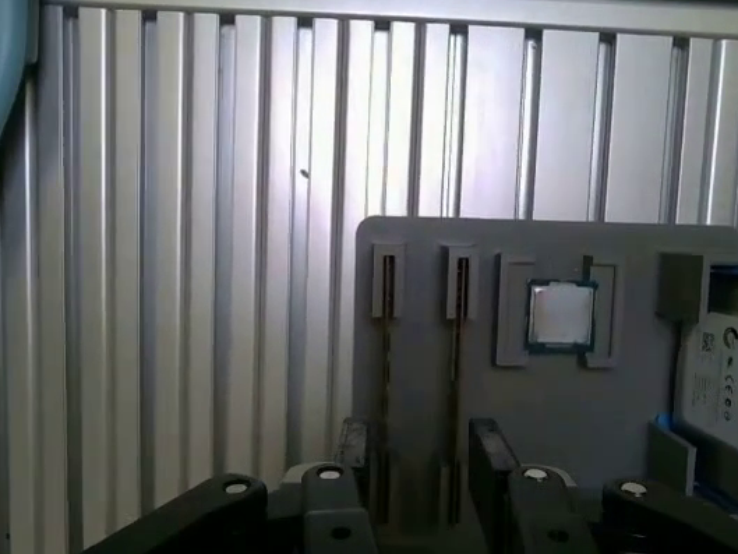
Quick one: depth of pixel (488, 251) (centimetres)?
28.4 centimetres

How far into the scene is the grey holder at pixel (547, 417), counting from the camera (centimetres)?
29.2 centimetres

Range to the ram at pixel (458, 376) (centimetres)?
28.8 centimetres

